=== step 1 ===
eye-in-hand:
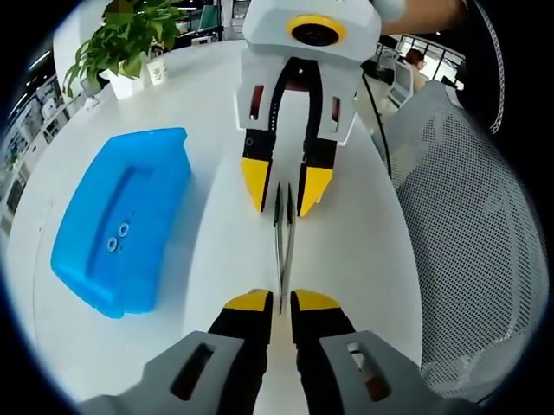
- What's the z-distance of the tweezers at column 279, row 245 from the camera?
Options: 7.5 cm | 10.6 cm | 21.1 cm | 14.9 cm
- 14.9 cm
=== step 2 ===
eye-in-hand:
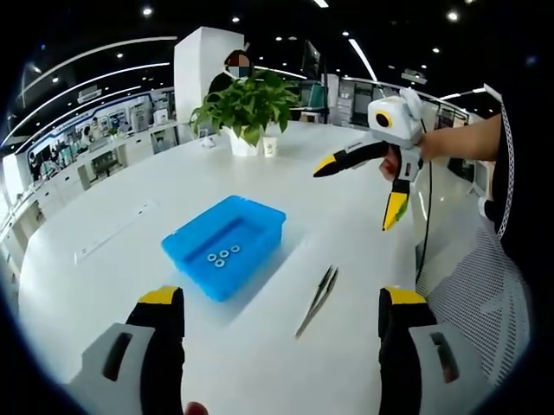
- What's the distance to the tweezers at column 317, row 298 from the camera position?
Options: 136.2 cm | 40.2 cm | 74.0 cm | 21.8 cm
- 21.8 cm
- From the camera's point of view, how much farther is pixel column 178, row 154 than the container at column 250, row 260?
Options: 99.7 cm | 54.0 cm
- 54.0 cm
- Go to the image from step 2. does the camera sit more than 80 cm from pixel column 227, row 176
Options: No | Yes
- No
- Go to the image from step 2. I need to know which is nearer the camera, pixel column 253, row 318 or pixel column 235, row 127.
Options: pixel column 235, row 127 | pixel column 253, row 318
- pixel column 253, row 318
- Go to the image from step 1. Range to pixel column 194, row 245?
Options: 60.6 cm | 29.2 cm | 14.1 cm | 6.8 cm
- 14.1 cm
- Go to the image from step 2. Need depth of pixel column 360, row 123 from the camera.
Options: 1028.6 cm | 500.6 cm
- 500.6 cm
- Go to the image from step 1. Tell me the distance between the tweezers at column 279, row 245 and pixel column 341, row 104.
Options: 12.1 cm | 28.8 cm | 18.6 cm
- 12.1 cm
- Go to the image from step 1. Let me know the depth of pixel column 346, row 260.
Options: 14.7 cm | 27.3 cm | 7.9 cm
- 14.7 cm
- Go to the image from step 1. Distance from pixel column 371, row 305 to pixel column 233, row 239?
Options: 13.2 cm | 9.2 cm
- 13.2 cm
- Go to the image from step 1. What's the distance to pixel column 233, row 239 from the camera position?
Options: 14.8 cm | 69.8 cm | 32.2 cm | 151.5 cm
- 14.8 cm
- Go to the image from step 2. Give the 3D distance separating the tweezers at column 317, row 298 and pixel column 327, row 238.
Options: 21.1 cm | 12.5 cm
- 12.5 cm
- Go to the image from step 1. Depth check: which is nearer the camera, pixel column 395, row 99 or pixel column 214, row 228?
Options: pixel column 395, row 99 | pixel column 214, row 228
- pixel column 214, row 228
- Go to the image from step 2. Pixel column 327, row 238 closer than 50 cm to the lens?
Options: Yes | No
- Yes
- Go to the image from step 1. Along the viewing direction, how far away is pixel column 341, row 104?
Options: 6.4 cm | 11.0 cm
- 11.0 cm
